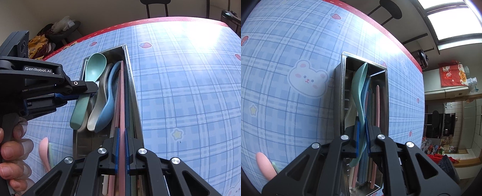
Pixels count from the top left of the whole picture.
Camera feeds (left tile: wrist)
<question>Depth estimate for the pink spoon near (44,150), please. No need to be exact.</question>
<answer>Close to 0.17 m.</answer>
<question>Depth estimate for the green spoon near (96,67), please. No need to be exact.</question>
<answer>Close to 0.19 m.</answer>
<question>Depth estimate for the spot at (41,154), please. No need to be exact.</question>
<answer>Close to 0.17 m.</answer>
